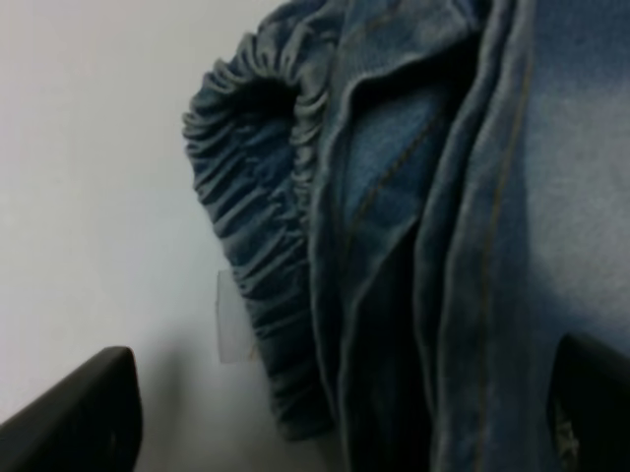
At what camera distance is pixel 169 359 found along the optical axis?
0.17 meters

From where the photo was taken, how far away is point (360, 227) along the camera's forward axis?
14.0 cm

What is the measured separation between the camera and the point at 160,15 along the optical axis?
17.6 centimetres

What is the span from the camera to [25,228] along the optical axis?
15.5 cm

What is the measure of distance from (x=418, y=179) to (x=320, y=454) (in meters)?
0.10

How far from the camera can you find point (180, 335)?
169mm

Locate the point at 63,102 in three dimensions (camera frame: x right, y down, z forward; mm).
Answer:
(-68, -35, 162)

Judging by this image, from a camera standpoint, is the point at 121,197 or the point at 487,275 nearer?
the point at 487,275

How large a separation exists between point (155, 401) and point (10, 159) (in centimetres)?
7.4

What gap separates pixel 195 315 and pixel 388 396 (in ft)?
0.20

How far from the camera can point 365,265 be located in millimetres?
141

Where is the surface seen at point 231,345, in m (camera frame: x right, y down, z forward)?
(-0.025, 0.033, 0.176)

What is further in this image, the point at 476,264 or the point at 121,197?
the point at 121,197

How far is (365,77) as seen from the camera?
5.48 inches

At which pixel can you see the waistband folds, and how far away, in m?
(267, 256), 0.161 m

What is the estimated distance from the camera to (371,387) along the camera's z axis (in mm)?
146
